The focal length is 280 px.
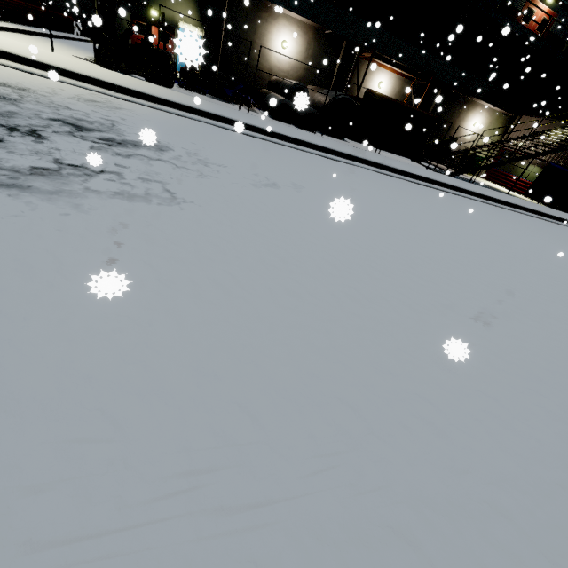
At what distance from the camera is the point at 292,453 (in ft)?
4.67

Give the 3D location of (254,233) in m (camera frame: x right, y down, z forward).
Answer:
(-0.35, -0.58, 3.30)

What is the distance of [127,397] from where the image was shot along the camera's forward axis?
141 centimetres

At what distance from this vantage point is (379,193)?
728 centimetres

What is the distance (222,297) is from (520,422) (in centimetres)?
239

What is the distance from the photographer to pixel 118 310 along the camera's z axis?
1.84 metres

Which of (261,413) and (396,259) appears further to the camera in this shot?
(396,259)

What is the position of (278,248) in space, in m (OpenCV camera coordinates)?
(-0.07, -0.41, 3.20)

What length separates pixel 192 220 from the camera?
3.11 metres

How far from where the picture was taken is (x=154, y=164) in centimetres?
419

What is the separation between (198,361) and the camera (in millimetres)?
1690

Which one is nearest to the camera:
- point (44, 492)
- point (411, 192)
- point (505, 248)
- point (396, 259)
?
point (44, 492)

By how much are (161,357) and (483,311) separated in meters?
3.56

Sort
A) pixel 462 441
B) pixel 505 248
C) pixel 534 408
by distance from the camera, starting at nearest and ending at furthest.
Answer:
pixel 462 441 → pixel 534 408 → pixel 505 248

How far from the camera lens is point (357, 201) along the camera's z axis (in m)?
5.93

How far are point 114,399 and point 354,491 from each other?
1.25 meters

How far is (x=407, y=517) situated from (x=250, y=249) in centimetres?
238

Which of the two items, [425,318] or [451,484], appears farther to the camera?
[425,318]

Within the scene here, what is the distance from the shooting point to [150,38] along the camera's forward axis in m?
7.21

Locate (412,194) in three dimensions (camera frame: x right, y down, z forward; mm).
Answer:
(3888, -2704, 8609)

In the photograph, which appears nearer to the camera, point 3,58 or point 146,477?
point 146,477

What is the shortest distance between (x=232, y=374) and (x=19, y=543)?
1000mm

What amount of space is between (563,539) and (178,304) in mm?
2558
